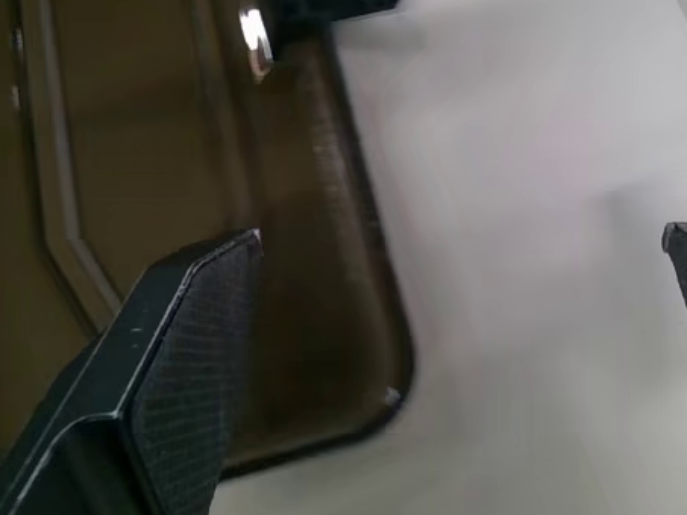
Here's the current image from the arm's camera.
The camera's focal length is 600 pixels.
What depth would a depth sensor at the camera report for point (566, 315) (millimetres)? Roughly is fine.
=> Around 126 mm.
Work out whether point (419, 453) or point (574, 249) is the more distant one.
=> Point (574, 249).
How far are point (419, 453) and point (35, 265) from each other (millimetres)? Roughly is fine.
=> Around 81 mm.
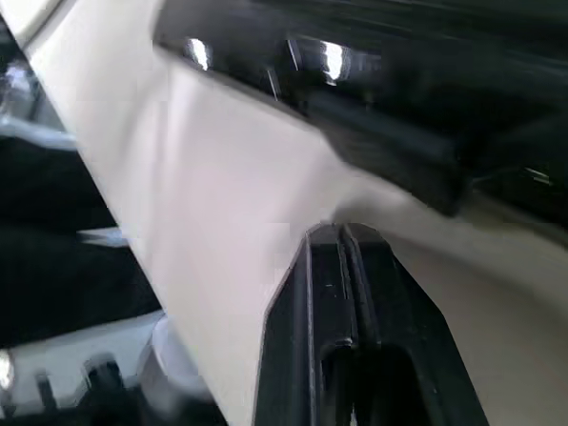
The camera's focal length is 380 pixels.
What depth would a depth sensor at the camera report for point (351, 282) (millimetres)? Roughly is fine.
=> Around 68 mm.
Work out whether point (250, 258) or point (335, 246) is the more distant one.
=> Point (250, 258).
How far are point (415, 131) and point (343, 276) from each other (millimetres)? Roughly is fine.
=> Around 30 mm.
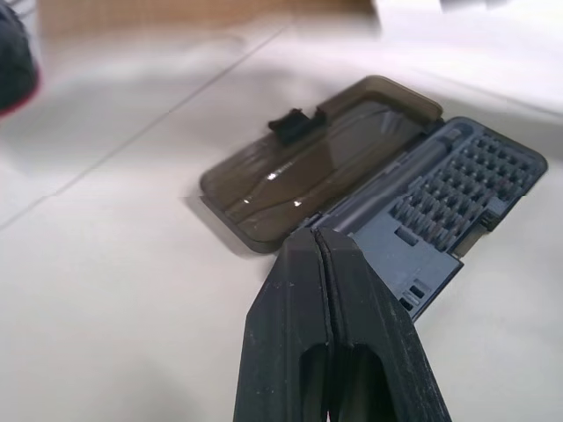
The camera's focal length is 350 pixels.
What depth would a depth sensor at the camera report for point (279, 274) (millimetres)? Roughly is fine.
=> Around 72 mm.
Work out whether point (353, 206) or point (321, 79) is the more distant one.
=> Point (321, 79).
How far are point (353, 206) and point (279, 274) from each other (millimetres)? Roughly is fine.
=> Around 169 mm.
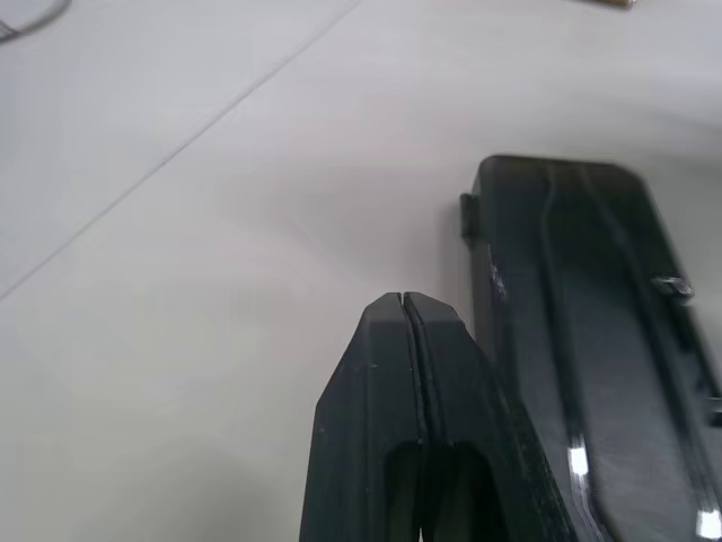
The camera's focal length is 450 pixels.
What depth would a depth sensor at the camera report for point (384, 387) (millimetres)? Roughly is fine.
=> Around 62 mm.
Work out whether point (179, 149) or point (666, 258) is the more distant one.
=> Point (179, 149).
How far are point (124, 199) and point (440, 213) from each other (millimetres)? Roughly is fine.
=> Around 169 mm.
